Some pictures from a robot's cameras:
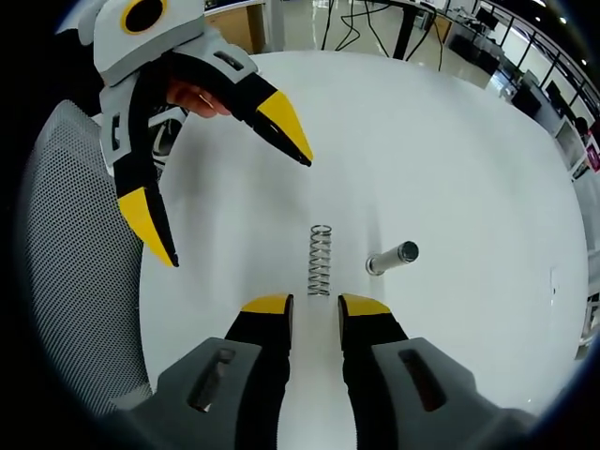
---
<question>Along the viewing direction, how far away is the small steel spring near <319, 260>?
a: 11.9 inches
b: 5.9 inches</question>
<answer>b</answer>
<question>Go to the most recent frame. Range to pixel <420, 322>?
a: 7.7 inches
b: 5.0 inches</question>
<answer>b</answer>
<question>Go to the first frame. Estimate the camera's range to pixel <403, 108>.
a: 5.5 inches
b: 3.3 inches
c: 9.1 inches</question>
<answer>c</answer>
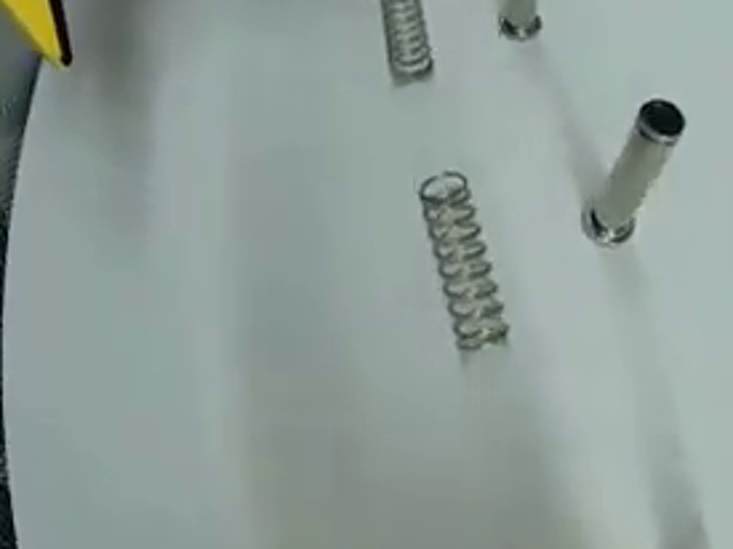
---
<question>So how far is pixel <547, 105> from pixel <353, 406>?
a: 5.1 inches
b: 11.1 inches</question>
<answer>a</answer>
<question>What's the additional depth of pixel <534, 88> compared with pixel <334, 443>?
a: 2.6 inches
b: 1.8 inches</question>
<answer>b</answer>
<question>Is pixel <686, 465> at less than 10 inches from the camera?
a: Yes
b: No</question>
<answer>a</answer>
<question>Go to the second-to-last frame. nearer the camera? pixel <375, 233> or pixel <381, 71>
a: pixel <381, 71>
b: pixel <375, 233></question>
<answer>b</answer>
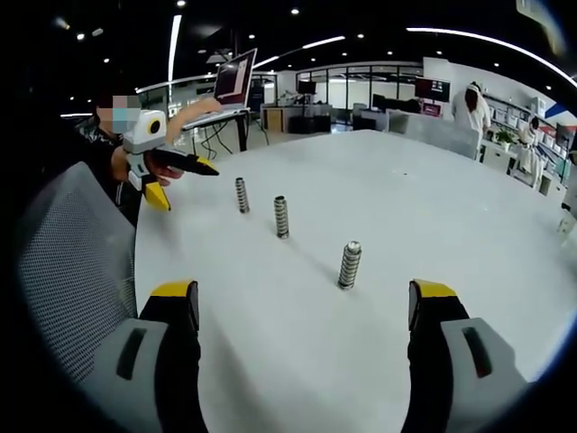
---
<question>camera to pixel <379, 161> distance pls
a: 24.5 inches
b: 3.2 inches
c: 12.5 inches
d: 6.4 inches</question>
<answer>a</answer>
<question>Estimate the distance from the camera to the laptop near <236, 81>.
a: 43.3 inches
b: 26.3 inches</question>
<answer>b</answer>
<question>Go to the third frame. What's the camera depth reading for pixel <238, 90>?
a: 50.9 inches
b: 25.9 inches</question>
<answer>b</answer>
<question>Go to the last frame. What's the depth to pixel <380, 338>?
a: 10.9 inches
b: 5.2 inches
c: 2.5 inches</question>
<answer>b</answer>
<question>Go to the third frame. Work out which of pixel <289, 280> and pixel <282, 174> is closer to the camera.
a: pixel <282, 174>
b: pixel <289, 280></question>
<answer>b</answer>
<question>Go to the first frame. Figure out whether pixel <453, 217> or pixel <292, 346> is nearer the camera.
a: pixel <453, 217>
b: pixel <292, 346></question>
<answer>b</answer>
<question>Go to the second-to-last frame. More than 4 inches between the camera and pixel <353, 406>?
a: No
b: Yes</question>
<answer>b</answer>
